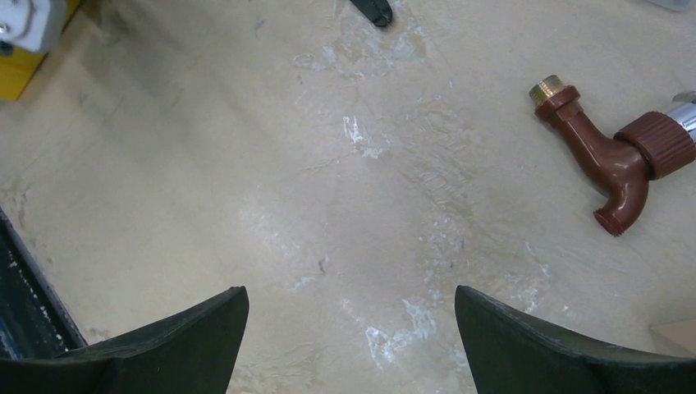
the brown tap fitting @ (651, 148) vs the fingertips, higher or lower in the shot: higher
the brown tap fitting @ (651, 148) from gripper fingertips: 0.194 metres
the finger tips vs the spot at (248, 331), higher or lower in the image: higher
